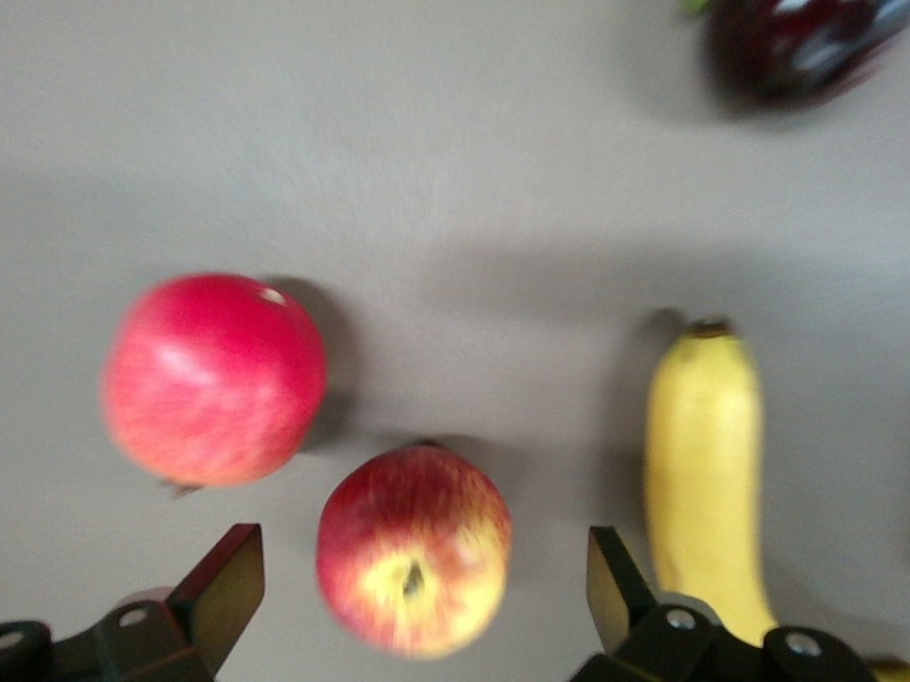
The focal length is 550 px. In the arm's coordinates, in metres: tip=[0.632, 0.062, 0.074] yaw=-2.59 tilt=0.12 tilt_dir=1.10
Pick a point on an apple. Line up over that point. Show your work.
Apple: pixel (414, 549)
Spot straight below the gripper: (433, 529)
Error right in the image ≈ -0.007 m
Error up in the image ≈ -0.007 m
Image right, in the arm's axes = (cos(yaw), sin(yaw)) = (cos(-2.59), sin(-2.59)) = (-0.852, -0.524)
Image up, in the arm's axes = (-sin(yaw), cos(yaw)) = (0.524, -0.852)
Move = error right × image right + error up × image up = -0.007 × (-0.852, -0.524) + (-0.007) × (0.524, -0.852) = (0.002, 0.010) m
Goal = tip + move = (0.632, 0.062) + (0.002, 0.010) = (0.634, 0.072) m
Length of the move = √(0.002² + 0.010²) = 0.010 m
Lined up before the move (within 0.02 m)? 0.010 < 0.02, so yes
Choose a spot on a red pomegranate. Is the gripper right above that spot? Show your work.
Red pomegranate: pixel (215, 375)
Spot straight below the gripper: (433, 529)
Error right in the image ≈ -0.068 m
Error up in the image ≈ 0.052 m
Image right, in the arm's axes = (cos(yaw), sin(yaw)) = (cos(-2.59), sin(-2.59)) = (-0.852, -0.524)
Image up, in the arm's axes = (-sin(yaw), cos(yaw)) = (0.524, -0.852)
Move = error right × image right + error up × image up = -0.068 × (-0.852, -0.524) + 0.052 × (0.524, -0.852) = (0.085, -0.009) m
Goal = tip + move = (0.632, 0.062) + (0.085, -0.009) = (0.717, 0.053) m
Length of the move = √(0.085² + (-0.009)²) = 0.085 m
Lined up (within 0.02 m)? 0.085 ≥ 0.02, so no
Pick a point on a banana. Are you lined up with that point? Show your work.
Banana: pixel (704, 485)
Spot straight below the gripper: (433, 529)
Error right in the image ≈ 0.094 m
Error up in the image ≈ 0.006 m
Image right, in the arm's axes = (cos(yaw), sin(yaw)) = (cos(-2.59), sin(-2.59)) = (-0.852, -0.524)
Image up, in the arm's axes = (-sin(yaw), cos(yaw)) = (0.524, -0.852)
Move = error right × image right + error up × image up = 0.094 × (-0.852, -0.524) + 0.006 × (0.524, -0.852) = (-0.077, -0.054) m
Goal = tip + move = (0.632, 0.062) + (-0.077, -0.054) = (0.555, 0.008) m
Length of the move = √((-0.077)² + (-0.054)²) = 0.094 m
Lined up (within 0.02 m)? 0.094 ≥ 0.02, so no
